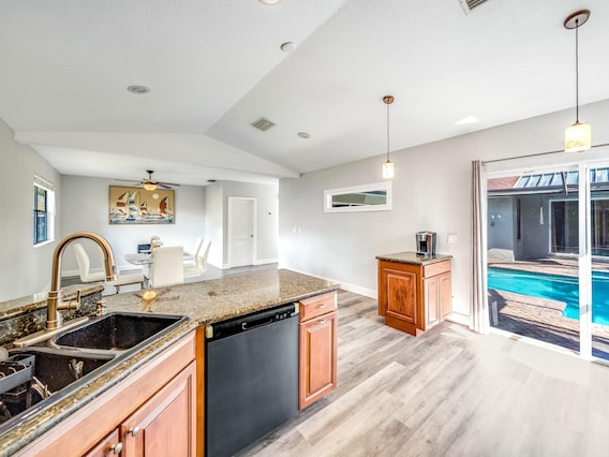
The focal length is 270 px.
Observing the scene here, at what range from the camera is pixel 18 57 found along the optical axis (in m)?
2.03

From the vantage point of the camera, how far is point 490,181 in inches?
130

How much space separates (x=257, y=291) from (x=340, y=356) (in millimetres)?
1386

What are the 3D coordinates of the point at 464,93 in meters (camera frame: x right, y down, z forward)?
(1.61, -1.35, 2.63)

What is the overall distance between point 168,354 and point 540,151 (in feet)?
12.3

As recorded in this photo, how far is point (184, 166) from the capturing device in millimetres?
5093

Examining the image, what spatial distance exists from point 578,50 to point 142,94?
3.90 metres

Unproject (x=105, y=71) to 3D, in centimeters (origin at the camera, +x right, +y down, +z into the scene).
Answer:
(-168, -134, 235)

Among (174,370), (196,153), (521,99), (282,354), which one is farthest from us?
(196,153)

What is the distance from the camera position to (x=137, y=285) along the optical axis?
5.43 m

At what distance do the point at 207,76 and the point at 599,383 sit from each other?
4.44 meters

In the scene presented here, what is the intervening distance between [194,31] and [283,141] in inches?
99.1

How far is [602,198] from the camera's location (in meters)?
2.52

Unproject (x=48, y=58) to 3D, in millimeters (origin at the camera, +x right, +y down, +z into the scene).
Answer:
(-1901, -1269, 2078)

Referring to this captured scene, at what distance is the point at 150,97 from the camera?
2.98 m

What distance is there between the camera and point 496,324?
326 centimetres

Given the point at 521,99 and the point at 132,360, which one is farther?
the point at 521,99

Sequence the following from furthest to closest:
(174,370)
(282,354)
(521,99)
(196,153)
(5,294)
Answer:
1. (196,153)
2. (5,294)
3. (521,99)
4. (282,354)
5. (174,370)

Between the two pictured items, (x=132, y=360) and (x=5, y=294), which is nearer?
(x=132, y=360)

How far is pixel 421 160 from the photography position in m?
3.84

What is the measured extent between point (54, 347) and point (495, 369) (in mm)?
3176

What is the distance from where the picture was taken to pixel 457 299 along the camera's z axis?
11.4 ft
